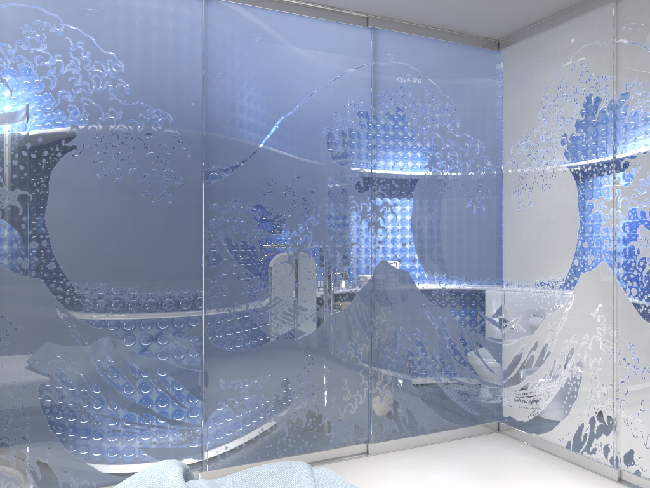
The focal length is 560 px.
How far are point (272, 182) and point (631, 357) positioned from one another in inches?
87.2

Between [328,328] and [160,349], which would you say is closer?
[160,349]

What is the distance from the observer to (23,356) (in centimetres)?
274

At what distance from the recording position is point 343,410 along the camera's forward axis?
3.46 metres

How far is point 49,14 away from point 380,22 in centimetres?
189

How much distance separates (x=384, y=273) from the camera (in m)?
3.56

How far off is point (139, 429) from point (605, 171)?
2.93 meters

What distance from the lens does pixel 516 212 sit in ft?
12.5

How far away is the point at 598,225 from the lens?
323cm

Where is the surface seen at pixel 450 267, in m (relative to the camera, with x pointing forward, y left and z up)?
(3.78, -0.84, -0.16)

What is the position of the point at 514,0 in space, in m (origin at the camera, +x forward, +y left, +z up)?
(3.31, -1.11, 1.43)

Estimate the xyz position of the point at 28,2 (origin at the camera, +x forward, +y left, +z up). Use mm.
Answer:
(2748, 1449, 1176)

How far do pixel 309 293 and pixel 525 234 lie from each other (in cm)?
151

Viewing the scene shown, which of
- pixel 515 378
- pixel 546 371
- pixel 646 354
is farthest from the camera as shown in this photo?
pixel 515 378

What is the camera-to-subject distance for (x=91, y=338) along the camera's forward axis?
9.42ft

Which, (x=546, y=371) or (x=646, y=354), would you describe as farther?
(x=546, y=371)

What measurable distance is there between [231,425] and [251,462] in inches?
10.2

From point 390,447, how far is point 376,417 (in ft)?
0.74

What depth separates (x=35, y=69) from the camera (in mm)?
2763

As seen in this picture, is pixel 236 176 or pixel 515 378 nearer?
pixel 236 176

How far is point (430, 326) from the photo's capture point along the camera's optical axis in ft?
12.2

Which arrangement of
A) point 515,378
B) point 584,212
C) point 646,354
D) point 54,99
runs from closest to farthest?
1. point 54,99
2. point 646,354
3. point 584,212
4. point 515,378

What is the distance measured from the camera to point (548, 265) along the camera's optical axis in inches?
140
